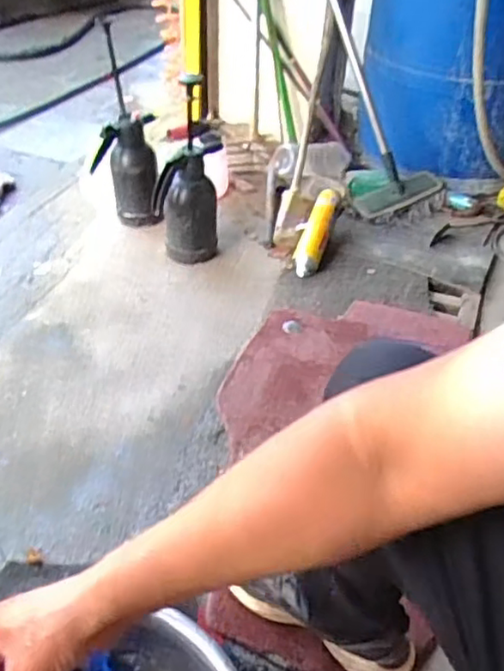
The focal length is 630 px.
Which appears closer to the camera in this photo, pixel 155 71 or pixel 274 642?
pixel 274 642

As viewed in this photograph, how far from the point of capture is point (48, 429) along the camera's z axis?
3.728 ft

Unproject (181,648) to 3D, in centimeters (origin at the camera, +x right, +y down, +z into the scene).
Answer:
(-9.1, 40.3, 80.5)

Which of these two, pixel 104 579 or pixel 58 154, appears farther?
pixel 58 154

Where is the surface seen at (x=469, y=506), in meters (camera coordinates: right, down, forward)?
(0.131, 0.103, 0.385)

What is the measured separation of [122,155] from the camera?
61.54 inches

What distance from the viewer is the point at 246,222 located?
5.643ft

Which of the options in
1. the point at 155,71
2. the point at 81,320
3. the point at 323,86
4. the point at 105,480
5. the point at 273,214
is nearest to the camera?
the point at 105,480

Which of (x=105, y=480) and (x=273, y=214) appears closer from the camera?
(x=105, y=480)

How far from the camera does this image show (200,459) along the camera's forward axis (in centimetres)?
111.4

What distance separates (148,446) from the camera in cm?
114.0

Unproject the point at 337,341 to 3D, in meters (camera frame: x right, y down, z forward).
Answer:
(0.182, 0.014, 1.349)

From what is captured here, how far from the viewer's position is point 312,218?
5.243 ft

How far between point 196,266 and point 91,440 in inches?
22.07

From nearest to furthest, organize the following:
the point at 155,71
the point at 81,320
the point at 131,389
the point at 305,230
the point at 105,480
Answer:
1. the point at 105,480
2. the point at 131,389
3. the point at 81,320
4. the point at 305,230
5. the point at 155,71

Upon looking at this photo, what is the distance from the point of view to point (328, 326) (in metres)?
1.387

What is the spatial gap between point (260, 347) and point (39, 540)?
1.891ft

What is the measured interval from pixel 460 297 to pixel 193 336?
2.068 feet

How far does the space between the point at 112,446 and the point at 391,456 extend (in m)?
0.819

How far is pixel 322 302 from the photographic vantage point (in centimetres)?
146.9

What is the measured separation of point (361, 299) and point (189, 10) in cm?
136.5

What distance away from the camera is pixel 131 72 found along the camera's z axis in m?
2.688

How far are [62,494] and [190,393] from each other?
1.065 feet
